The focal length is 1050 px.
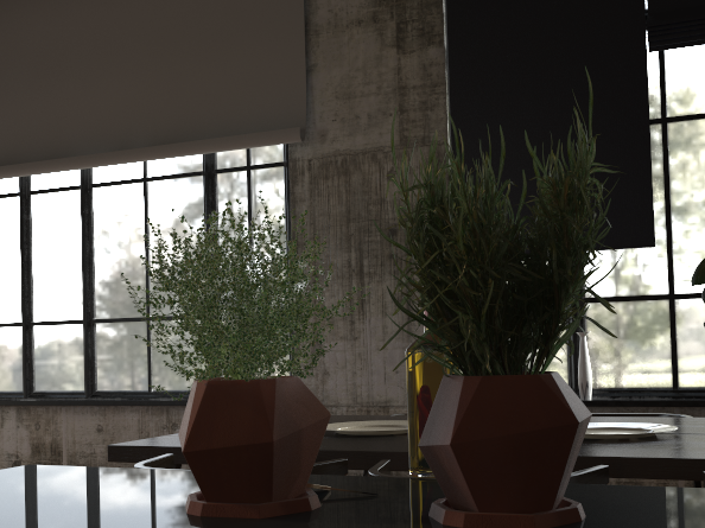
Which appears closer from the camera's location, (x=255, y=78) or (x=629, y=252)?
(x=629, y=252)

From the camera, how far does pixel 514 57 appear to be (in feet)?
21.6

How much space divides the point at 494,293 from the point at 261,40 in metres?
6.68

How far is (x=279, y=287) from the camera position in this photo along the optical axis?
0.98 m

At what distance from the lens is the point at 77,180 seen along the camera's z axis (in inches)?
318

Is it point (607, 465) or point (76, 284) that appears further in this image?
point (76, 284)

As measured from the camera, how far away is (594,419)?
4901mm

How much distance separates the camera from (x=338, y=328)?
6974 mm

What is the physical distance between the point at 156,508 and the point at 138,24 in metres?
7.20

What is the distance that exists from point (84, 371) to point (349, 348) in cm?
227

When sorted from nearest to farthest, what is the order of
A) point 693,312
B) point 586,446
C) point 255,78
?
point 586,446 → point 693,312 → point 255,78

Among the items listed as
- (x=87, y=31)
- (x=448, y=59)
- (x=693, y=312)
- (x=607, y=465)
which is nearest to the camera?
(x=607, y=465)

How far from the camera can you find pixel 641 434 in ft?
13.1

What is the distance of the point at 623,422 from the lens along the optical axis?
4.40 meters

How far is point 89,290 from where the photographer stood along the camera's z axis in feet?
26.1

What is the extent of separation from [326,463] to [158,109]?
4.61 m

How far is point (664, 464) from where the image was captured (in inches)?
132

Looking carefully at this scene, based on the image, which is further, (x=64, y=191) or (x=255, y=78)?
(x=64, y=191)

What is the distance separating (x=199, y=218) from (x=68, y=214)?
121 centimetres

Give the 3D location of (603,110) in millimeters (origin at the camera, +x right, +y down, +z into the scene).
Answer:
(1489, -908, 6351)

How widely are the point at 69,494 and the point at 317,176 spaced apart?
609cm

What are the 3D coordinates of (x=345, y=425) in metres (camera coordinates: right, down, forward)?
(-0.03, 0.73, 4.74)

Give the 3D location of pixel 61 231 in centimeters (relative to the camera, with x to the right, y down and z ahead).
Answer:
(-227, -25, 812)
